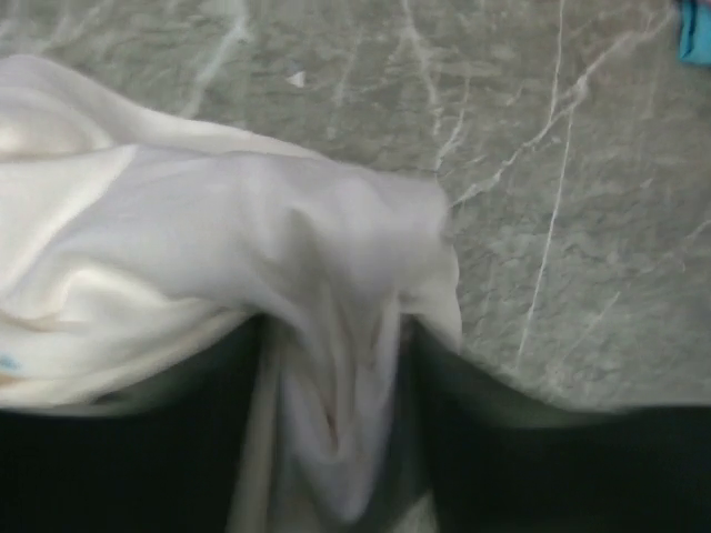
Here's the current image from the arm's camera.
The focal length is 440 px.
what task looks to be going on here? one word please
folding
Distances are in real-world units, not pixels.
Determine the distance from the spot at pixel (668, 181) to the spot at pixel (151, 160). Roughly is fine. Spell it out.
Forty-one centimetres.
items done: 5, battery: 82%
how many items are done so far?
5 items are done so far.
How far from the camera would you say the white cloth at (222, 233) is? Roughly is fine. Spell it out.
Nineteen centimetres.
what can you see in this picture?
a rumpled white cloth is held between two dark gripper fingers over a grey marbled surface with pale veins.
